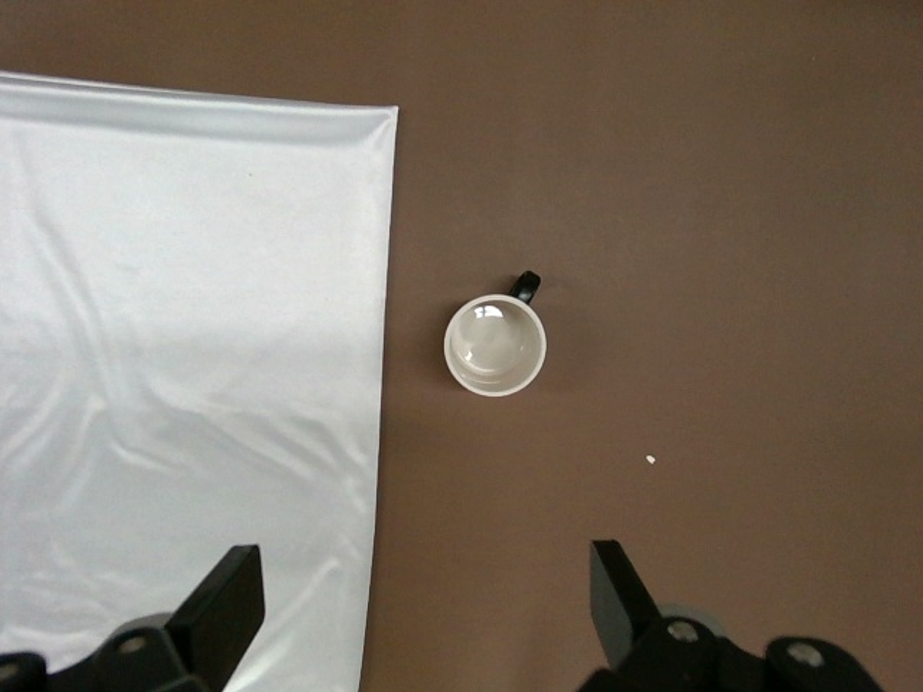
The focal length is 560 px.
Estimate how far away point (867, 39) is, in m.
0.58
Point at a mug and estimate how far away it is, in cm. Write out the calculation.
Pixel: (495, 345)
Edges: (450, 369), (542, 321)
Apparent size = sqrt((542 - 450)**2 + (369 - 321)**2) = 104 px
Physical size ~ 10.9 cm
Distance = focal length * physical size / apparent size = 560 * 10.9 / 104 = 58.7 cm
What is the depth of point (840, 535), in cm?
63.6
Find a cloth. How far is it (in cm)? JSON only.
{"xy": [173, 362], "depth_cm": 59.5}
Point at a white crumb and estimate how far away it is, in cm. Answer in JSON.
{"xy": [651, 460], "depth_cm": 62.2}
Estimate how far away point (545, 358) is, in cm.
60.9
